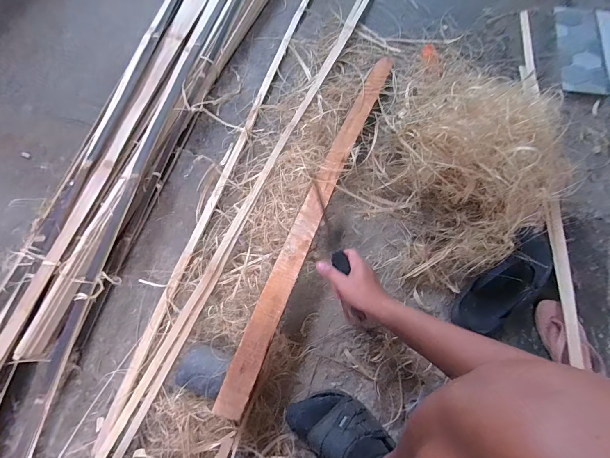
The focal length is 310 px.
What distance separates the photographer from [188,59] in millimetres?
809

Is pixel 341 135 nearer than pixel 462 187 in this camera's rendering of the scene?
No

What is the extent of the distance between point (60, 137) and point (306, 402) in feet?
2.744

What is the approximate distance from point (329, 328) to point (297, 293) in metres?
0.097

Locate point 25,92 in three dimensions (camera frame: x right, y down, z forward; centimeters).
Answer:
(-73.7, -35.9, 81.9)

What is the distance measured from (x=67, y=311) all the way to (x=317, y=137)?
0.631 meters

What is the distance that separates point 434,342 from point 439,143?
43.6 centimetres

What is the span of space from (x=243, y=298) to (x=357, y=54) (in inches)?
31.17

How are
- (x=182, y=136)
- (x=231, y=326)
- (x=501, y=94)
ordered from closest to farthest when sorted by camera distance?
(x=231, y=326) → (x=501, y=94) → (x=182, y=136)

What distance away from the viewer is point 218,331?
23.62 inches

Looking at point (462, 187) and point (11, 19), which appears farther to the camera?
point (11, 19)

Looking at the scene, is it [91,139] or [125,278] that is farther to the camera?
[91,139]

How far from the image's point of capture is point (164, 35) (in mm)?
855

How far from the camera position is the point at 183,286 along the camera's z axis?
0.632 metres

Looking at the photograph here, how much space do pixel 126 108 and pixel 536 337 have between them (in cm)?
104.6

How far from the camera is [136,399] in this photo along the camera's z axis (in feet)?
1.807

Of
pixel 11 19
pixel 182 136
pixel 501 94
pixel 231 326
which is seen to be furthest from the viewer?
pixel 11 19

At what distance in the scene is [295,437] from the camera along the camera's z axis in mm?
544

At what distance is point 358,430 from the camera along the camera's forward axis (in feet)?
1.644

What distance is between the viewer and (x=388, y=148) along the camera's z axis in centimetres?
79.4

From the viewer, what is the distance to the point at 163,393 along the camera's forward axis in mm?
554

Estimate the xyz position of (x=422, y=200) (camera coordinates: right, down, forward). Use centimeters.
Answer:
(27.9, -6.9, 73.7)

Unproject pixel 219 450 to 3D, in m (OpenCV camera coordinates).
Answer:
(-0.146, 0.375, 0.527)
